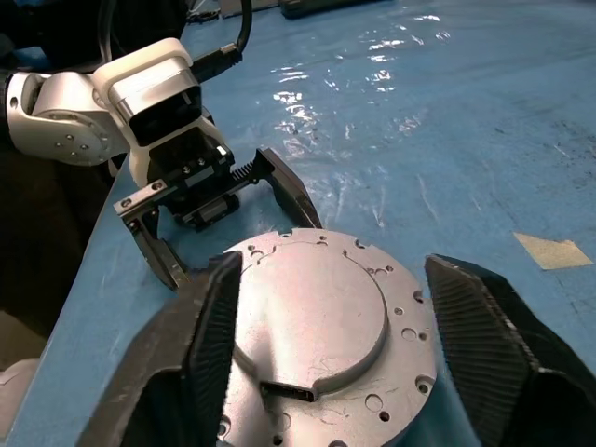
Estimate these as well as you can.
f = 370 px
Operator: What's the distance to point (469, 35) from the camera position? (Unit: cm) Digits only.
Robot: 44.0
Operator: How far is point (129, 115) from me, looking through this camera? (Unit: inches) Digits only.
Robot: 7.0
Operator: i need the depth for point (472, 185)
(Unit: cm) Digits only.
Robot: 24.0
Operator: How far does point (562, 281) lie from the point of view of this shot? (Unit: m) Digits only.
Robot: 0.179
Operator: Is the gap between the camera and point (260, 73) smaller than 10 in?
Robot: no
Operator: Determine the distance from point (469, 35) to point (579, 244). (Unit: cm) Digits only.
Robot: 35.1
